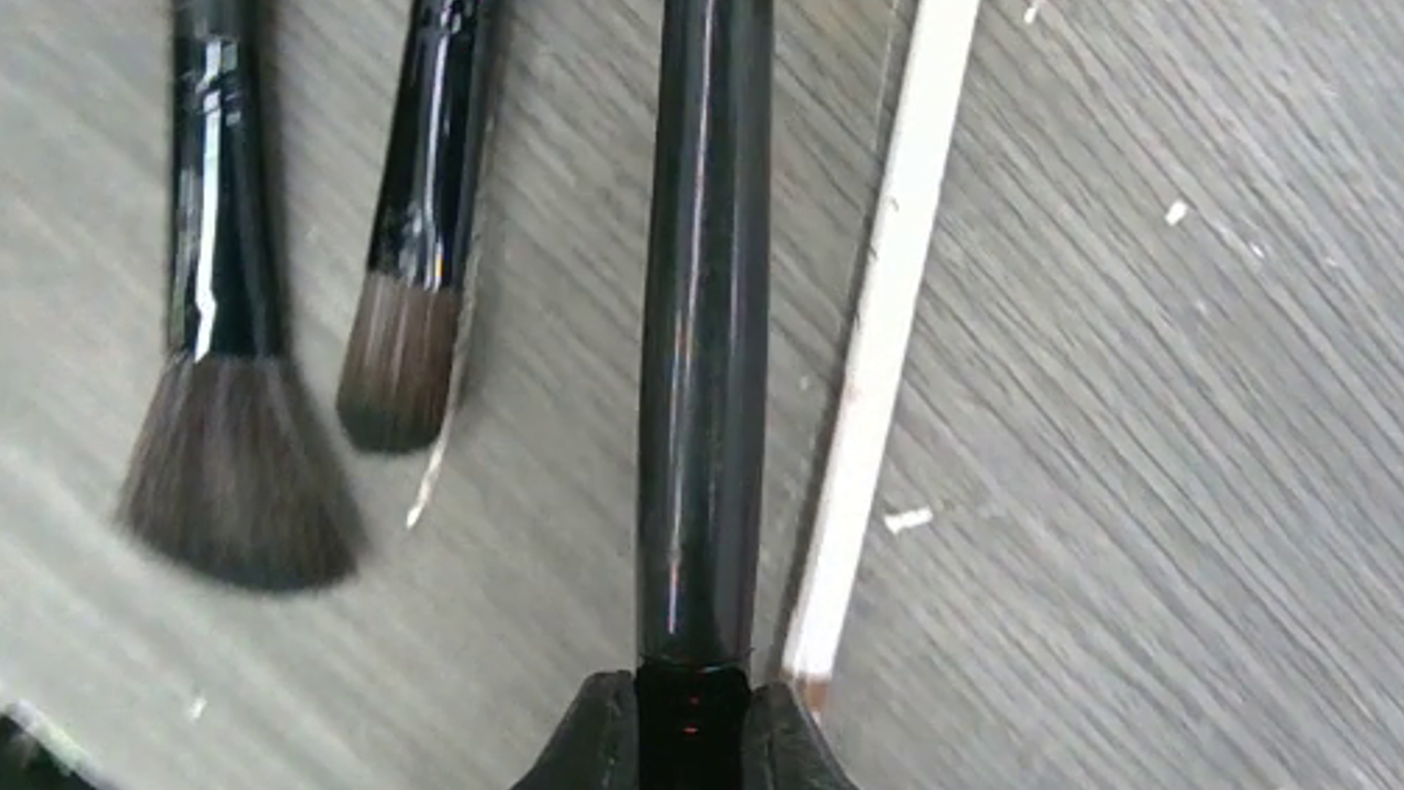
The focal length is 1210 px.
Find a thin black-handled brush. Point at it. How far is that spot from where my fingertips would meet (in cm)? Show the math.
Where the fingertips would meet: at (689, 706), depth ≈ 14.9 cm
Thin black-handled brush: at (411, 294), depth ≈ 16.0 cm
Forward = object depth − fingertip depth = 16.0 − 14.9 = 1.1 cm
Right of the fingertips ≈ -3.7 cm
Down from the fingertips ≈ -5.3 cm
Straight-line distance = √(forward² + right² + down²) = √(1.1² + (-3.7)² + (-5.3)²) = 6.6 cm
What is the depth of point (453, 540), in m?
0.18
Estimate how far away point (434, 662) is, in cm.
18.0
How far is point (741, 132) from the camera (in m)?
0.13
